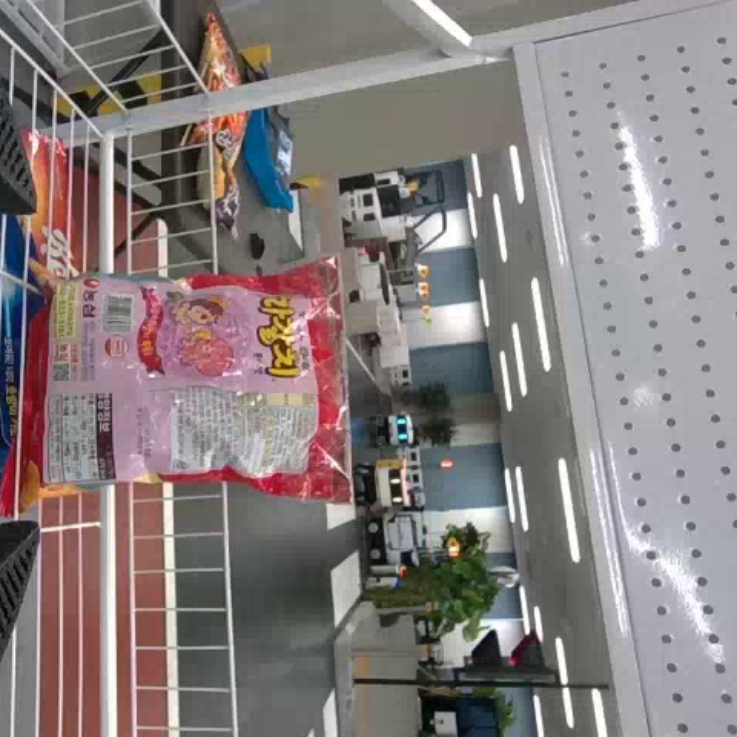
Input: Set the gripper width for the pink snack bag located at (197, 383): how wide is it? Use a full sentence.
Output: The pink snack bag located at (197, 383) is approximately 7.8 inches in width.
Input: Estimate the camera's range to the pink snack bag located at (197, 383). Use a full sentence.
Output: In this image, the depth of the pink snack bag located at (197, 383) is roughly 15.0 inches.
